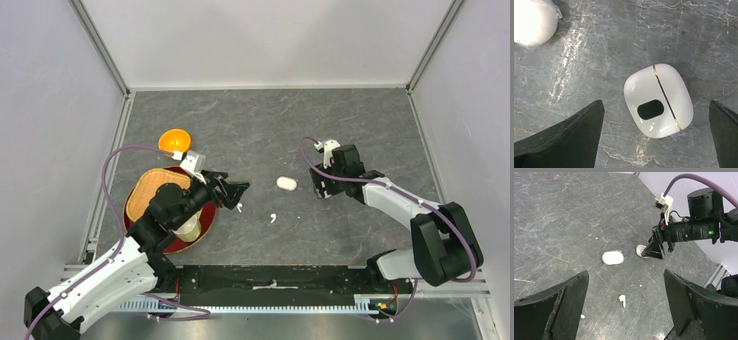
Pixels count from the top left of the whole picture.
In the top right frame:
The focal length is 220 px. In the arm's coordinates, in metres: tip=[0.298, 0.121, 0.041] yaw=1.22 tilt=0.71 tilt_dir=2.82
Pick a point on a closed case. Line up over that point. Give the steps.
Closed case: pixel (659, 101)
Where the gripper would land: (656, 103)
Offset right in the image ≈ 0.002 m
Offset up in the image ≈ 0.002 m
Image right, in the arm's axes = (cos(yaw), sin(yaw)) = (cos(1.22), sin(1.22)) = (0.344, 0.939)
Image up, in the arm's axes = (-sin(yaw), cos(yaw)) = (-0.939, 0.344)
Move = offset right * image right + offset up * image up = 0.002 * (0.344, 0.939) + 0.002 * (-0.939, 0.344) = (-0.001, 0.003) m
New position = tip + move = (0.298, 0.121) + (-0.001, 0.003) = (0.297, 0.124) m
Distance to move = sqrt((-0.001)^2 + 0.003^2) = 0.003 m
Lined up before the move (within 0.02 m)? 0.003 < 0.02, so yes
